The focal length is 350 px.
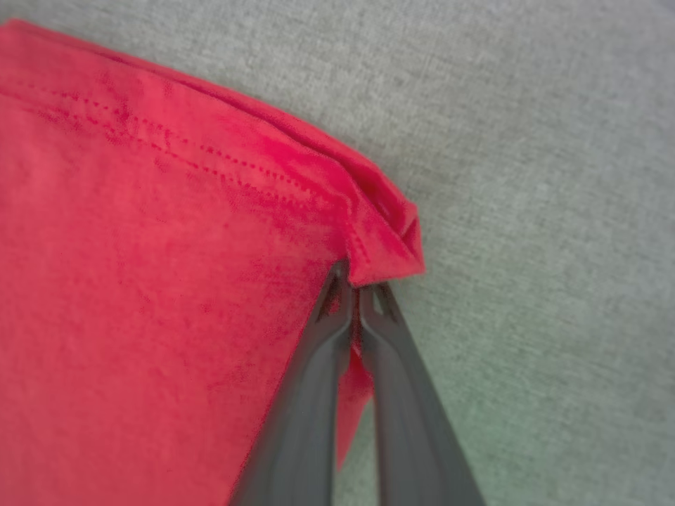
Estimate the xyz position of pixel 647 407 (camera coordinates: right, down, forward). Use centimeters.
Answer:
(9.7, 4.9, 10.1)

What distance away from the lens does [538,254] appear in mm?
100

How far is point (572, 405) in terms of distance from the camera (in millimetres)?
104

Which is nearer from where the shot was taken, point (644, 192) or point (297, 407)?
point (297, 407)

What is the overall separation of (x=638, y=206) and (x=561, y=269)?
0.029 metres

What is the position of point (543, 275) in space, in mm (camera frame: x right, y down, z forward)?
(62, 7, 101)

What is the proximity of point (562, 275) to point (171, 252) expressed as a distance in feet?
0.406

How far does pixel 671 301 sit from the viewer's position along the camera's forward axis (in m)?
0.097

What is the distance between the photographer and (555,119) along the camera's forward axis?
0.315 feet

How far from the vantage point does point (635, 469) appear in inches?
4.09

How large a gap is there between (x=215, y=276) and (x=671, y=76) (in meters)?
0.150

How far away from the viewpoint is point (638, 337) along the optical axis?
100 millimetres

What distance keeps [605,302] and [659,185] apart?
0.038 meters

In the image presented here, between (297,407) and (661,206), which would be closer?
(297,407)

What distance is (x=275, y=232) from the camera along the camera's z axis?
11.1cm

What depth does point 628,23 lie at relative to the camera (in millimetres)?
90

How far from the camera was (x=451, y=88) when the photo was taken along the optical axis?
0.099 metres

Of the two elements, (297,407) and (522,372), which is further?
(522,372)

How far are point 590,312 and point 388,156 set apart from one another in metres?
0.078

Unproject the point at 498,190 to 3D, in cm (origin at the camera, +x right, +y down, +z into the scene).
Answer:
(4.8, -1.9, 10.0)

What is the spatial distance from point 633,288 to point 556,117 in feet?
0.185
